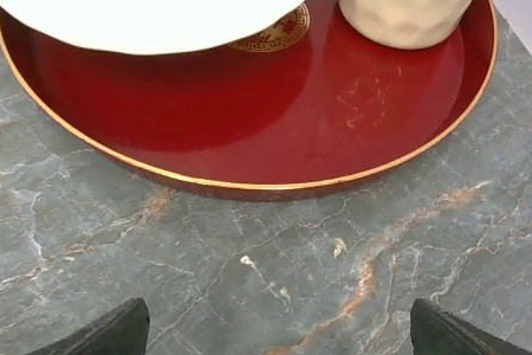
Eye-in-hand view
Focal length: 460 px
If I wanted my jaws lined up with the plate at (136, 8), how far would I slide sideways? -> 0.08 meters left.
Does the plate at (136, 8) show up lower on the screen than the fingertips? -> No.
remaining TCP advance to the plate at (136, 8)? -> About 0.20 meters.
